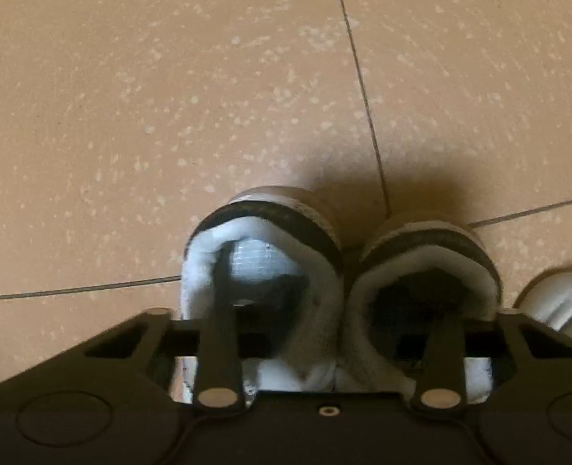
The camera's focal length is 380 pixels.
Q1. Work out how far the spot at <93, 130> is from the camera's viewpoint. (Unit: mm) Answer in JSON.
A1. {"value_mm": 223}

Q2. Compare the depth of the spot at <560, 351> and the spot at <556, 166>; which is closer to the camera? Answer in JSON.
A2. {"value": "spot at <560, 351>"}

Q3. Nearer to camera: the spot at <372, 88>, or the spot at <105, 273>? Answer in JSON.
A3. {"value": "spot at <372, 88>"}

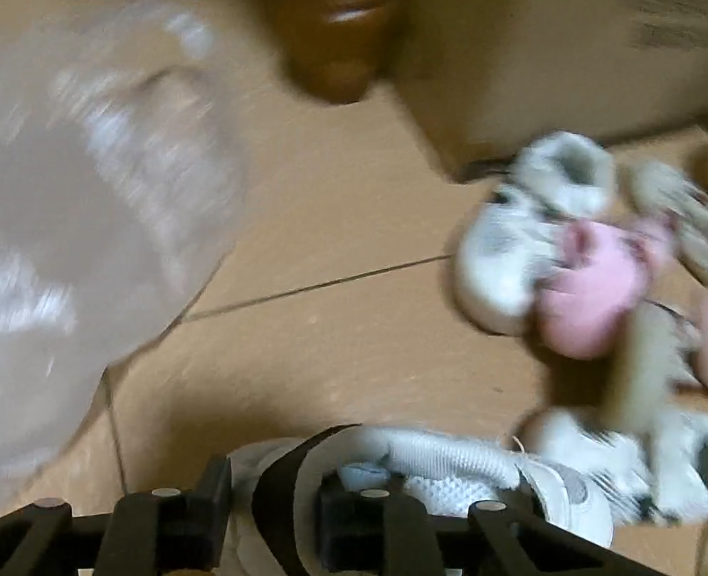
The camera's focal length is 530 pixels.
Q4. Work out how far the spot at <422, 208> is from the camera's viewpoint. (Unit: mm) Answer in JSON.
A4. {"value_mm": 373}

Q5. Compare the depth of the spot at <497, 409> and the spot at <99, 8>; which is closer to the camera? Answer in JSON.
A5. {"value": "spot at <497, 409>"}

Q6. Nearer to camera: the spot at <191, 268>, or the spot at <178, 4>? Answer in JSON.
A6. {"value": "spot at <191, 268>"}

